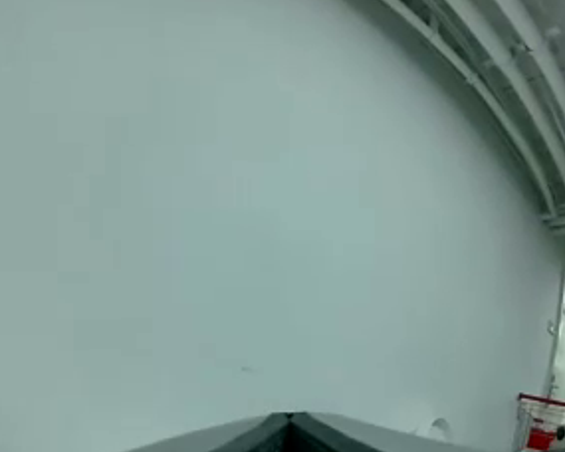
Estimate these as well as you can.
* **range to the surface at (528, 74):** 117 cm.
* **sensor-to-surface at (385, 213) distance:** 104 cm.
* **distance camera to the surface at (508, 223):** 157 cm.
